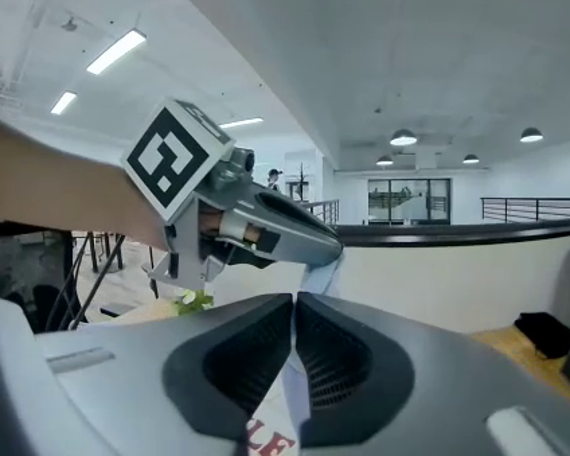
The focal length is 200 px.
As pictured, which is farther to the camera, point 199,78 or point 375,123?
point 375,123

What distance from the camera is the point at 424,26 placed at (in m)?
1.559

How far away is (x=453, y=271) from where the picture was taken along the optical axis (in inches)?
15.15

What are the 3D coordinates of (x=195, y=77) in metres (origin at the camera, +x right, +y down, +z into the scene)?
(-1.909, -3.022, 3.326)

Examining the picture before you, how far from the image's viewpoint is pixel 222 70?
10.543 ft

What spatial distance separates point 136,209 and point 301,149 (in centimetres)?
532.4

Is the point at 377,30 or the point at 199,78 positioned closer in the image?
the point at 377,30

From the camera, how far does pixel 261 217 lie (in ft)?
0.487

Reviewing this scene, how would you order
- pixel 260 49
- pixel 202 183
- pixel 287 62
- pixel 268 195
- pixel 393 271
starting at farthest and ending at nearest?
pixel 287 62 > pixel 260 49 > pixel 393 271 > pixel 268 195 > pixel 202 183

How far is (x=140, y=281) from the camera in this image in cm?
245.9

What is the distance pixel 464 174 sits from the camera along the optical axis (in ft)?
17.148

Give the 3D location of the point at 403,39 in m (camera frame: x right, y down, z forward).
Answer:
(1.731, -2.688, 1.906)

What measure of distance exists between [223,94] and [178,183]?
5282 mm

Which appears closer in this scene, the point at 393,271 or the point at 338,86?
the point at 393,271

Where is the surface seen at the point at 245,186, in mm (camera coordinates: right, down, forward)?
(-36, -36, 176)

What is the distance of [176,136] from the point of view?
4.61 inches

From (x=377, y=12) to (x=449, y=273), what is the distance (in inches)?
121.80

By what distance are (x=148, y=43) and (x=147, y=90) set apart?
162.4 centimetres

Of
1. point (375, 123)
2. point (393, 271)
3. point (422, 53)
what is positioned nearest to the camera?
point (393, 271)

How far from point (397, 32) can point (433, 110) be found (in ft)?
9.451

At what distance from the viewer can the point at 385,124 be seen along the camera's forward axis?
4739 mm

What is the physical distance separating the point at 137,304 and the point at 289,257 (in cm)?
248.3

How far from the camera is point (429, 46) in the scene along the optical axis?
1899mm
